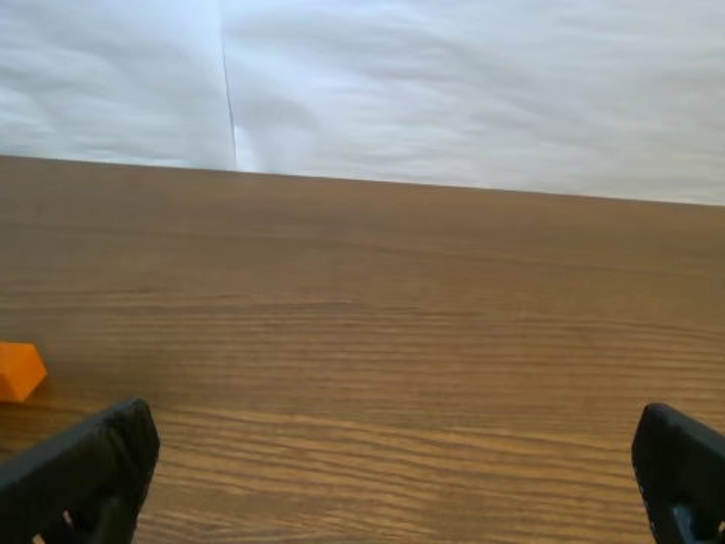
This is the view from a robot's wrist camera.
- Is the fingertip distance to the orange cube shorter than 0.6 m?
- yes
